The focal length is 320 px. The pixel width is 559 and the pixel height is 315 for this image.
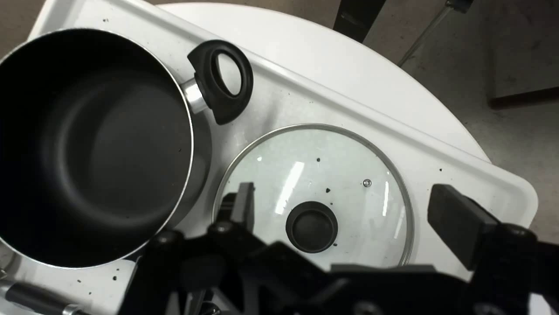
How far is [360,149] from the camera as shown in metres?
0.40

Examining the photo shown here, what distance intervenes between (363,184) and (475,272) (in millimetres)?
316

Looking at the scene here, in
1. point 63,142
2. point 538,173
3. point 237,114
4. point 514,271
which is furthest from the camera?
point 538,173

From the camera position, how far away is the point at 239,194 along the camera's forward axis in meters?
0.14

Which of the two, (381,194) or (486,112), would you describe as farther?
(486,112)

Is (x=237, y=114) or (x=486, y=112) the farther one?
(x=486, y=112)

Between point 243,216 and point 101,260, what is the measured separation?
0.28m

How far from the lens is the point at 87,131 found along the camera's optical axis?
432mm

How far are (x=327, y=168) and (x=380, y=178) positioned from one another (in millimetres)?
66

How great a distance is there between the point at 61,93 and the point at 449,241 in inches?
17.71

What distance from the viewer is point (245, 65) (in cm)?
30.1

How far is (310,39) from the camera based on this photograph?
1.352 ft

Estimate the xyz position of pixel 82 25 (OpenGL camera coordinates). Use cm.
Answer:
(-26.6, 17.9, -43.2)

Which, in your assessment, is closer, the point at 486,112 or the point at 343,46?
the point at 343,46

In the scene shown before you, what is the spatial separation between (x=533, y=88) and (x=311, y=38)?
3.584ft

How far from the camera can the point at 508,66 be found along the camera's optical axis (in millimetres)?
1120

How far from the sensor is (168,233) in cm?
10.6

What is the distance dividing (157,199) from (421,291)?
0.39 metres

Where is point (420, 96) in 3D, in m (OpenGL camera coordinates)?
(0.176, 0.078, -0.403)

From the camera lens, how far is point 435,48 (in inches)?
44.76

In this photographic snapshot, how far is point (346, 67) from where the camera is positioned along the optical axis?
409mm

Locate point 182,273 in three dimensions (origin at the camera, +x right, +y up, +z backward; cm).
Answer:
(-3.0, -3.5, -9.7)

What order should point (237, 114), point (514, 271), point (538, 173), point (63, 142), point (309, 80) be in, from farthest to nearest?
point (538, 173)
point (63, 142)
point (309, 80)
point (237, 114)
point (514, 271)
